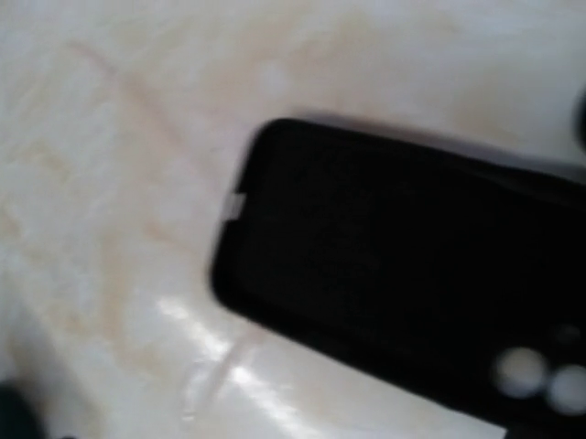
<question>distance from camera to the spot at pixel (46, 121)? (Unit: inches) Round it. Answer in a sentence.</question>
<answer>The spot at pixel (46, 121) has a depth from the camera of 10 inches.</answer>
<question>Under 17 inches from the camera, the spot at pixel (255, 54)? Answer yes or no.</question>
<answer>yes</answer>
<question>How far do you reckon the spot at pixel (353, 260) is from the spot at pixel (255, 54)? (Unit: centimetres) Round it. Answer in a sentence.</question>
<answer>A string stretched from the spot at pixel (353, 260) to the spot at pixel (255, 54) would measure 10 centimetres.</answer>
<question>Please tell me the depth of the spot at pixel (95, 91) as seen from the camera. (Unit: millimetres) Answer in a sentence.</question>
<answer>In this image, the depth of the spot at pixel (95, 91) is roughly 240 millimetres.</answer>
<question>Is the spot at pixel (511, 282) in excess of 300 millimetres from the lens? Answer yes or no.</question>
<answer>no</answer>
